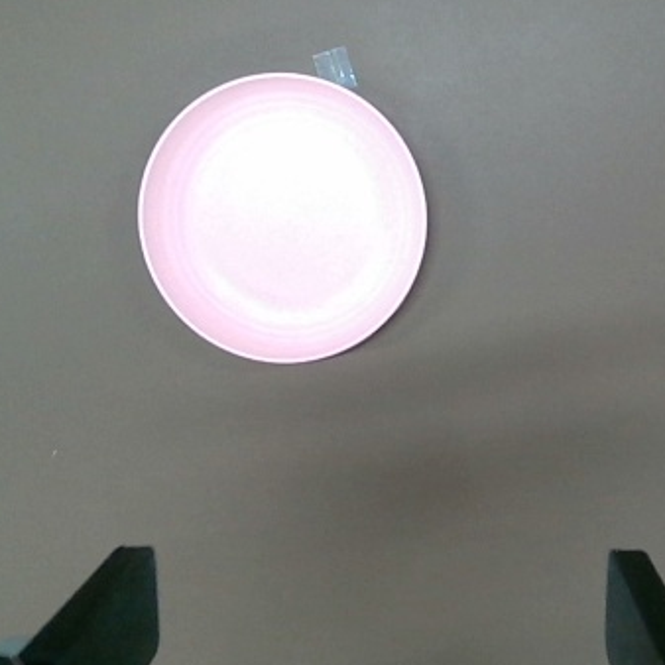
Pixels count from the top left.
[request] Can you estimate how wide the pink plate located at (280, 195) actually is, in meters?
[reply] Probably around 0.195 m.
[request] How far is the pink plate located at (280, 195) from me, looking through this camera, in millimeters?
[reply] About 532 mm from the camera.
